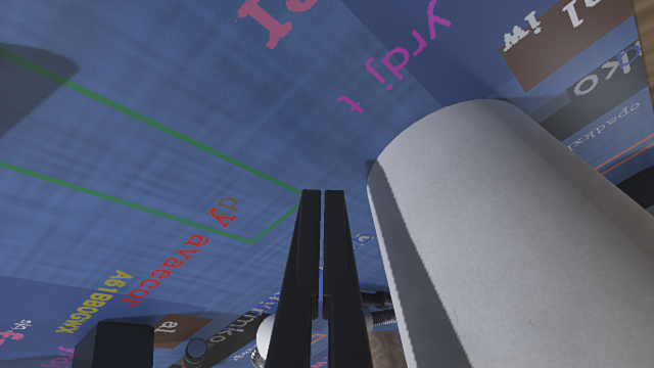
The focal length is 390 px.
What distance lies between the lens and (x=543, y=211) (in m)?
0.086

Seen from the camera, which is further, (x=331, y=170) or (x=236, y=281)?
(x=236, y=281)

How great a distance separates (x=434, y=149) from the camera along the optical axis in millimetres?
110

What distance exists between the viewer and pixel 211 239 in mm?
141

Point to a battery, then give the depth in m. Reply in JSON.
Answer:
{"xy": [194, 354], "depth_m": 0.196}

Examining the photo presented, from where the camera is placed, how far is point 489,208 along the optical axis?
91mm

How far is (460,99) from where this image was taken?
0.118m

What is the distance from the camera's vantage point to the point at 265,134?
0.110 meters

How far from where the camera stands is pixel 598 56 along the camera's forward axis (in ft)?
0.390

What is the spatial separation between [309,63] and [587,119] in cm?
11.0

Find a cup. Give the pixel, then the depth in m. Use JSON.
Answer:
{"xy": [510, 247], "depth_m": 0.084}

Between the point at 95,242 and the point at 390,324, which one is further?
the point at 390,324

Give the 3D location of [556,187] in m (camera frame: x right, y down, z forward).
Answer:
(0.054, 0.001, 0.091)

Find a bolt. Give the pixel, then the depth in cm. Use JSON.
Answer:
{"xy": [377, 300], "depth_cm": 20.7}

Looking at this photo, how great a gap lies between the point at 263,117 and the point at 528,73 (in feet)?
0.264

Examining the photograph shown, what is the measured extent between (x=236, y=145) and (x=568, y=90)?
108mm

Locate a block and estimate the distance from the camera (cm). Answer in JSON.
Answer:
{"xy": [115, 347], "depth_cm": 16.2}

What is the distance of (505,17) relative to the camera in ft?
0.328

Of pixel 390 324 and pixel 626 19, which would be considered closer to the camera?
pixel 626 19

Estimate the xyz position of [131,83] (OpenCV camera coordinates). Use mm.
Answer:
(-45, -23, 88)

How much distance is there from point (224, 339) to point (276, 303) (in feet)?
0.147
